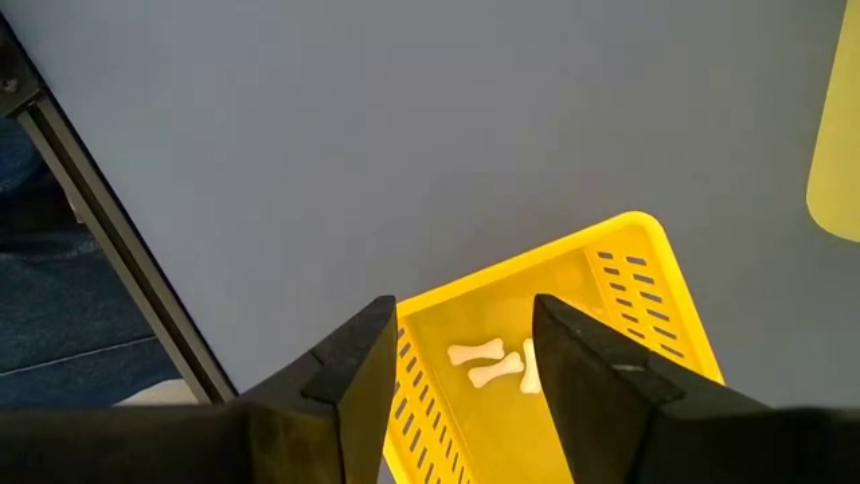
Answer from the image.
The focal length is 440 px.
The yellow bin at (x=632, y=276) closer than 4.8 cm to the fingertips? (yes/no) no
